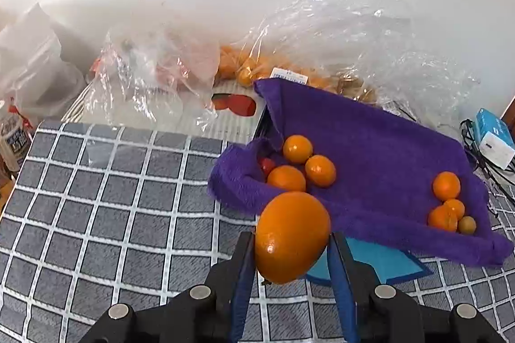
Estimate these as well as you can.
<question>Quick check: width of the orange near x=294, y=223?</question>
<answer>About 3.0 cm</answer>
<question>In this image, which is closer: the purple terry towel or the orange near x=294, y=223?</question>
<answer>The orange</answer>
